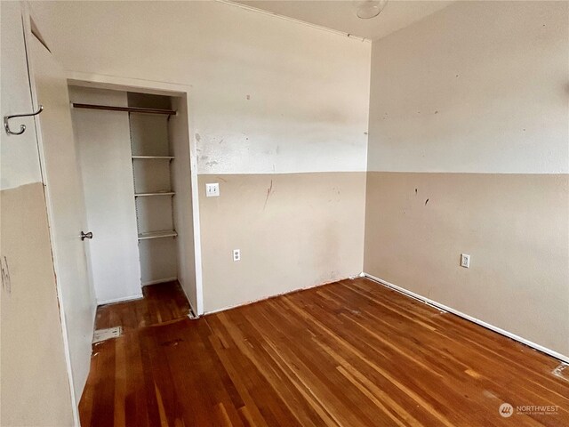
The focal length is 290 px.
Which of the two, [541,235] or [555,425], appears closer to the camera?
[555,425]

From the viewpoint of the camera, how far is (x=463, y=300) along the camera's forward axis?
2619 mm

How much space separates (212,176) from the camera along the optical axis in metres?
2.57

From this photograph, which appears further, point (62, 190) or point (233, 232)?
point (233, 232)

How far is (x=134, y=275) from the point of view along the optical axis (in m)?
3.07

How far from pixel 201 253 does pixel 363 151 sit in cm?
216

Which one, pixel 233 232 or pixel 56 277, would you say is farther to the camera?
pixel 233 232

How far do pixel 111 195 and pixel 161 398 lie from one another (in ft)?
6.49

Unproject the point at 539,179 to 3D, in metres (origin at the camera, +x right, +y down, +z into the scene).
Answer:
(1.83, -0.25, 2.09)

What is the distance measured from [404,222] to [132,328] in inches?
110

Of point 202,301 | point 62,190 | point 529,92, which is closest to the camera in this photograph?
point 62,190

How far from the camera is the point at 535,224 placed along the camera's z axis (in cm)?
213

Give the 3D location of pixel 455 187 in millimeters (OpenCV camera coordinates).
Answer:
(1535, -235, 2605)

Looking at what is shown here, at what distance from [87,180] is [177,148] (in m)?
0.88

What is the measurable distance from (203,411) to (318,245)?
6.61 feet

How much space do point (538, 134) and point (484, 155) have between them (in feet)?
1.21

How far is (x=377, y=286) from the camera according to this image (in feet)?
11.0

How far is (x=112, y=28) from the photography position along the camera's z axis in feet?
6.73

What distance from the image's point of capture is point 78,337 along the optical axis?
1743 millimetres

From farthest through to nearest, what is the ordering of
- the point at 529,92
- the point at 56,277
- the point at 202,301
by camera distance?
the point at 202,301 > the point at 529,92 > the point at 56,277

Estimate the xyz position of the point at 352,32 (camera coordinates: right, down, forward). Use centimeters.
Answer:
(71, -188, 301)

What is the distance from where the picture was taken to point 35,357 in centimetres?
96

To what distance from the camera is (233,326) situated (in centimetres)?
253
